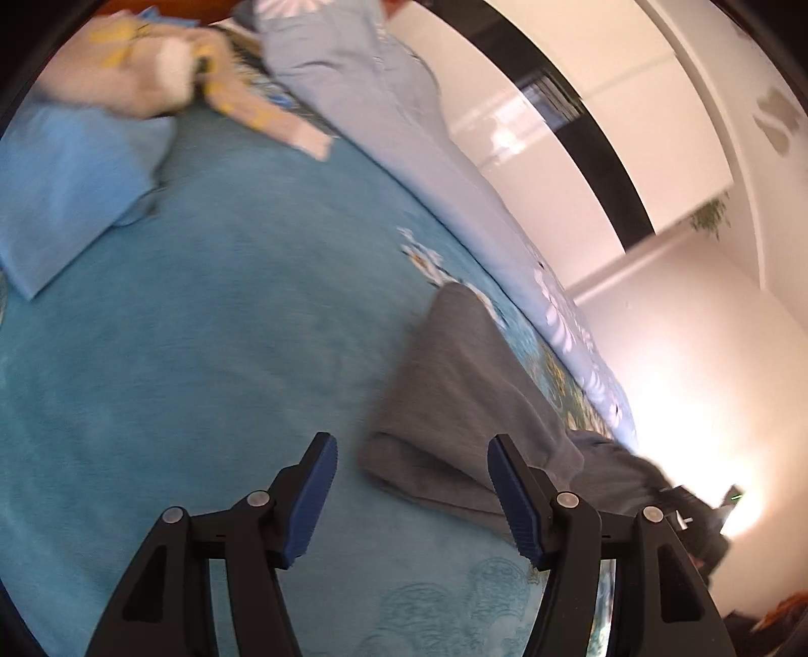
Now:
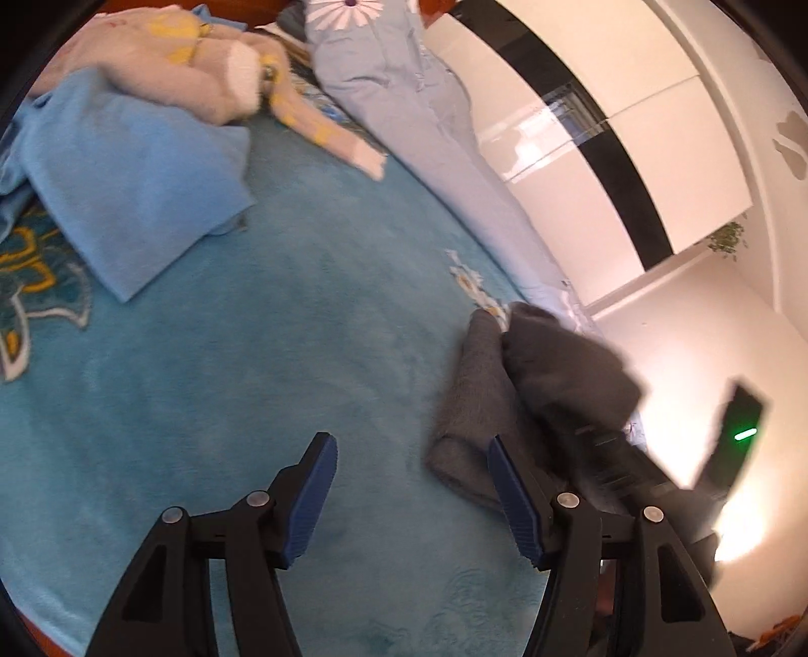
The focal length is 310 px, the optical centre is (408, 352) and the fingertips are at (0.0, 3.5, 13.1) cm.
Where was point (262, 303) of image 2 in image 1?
[161, 290]
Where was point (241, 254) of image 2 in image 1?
[146, 241]
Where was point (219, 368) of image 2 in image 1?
[109, 359]
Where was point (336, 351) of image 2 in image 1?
[240, 336]
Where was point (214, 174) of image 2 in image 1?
[116, 164]
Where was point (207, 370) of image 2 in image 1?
[97, 362]
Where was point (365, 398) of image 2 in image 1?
[271, 387]
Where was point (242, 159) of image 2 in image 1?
[160, 149]
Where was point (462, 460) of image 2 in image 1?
[401, 460]
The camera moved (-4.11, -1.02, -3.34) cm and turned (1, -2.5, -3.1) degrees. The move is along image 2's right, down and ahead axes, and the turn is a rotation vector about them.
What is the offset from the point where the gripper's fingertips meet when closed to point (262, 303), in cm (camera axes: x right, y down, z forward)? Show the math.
Same point in image 1: (161, 290)
Lens distortion: too large to triangulate
Depth ≈ 16.4 cm
Right of the camera ≈ -8.5 cm
Down from the camera ≈ -2.8 cm
From the fingertips = (right, down, depth) - fingertips = (-8.5, -2.8, 16.4) - (0.0, 3.5, 13.1) = (-8.5, -6.3, 3.3) cm
Would the fingertips close on that exact spot? no
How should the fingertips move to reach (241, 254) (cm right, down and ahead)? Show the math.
Same point in image 1: (146, 241)
Lens distortion: too large to triangulate
Depth ≈ 16.6 cm
Right of the camera ≈ -10.4 cm
Down from the camera ≈ -6.1 cm
From the fingertips = (right, down, depth) - fingertips = (-10.4, -6.1, 16.6) - (0.0, 3.5, 13.1) = (-10.4, -9.6, 3.5) cm
Would the fingertips close on that exact spot? no
